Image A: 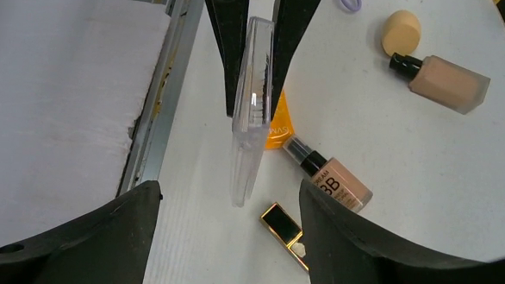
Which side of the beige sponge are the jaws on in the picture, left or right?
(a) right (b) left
(b) left

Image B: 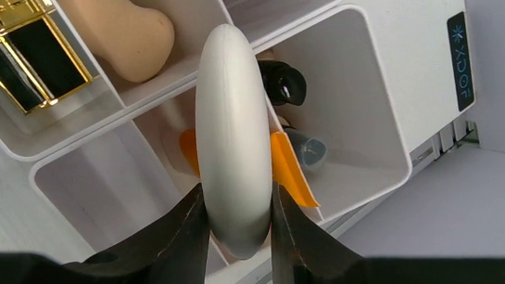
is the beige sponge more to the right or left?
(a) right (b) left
(b) left

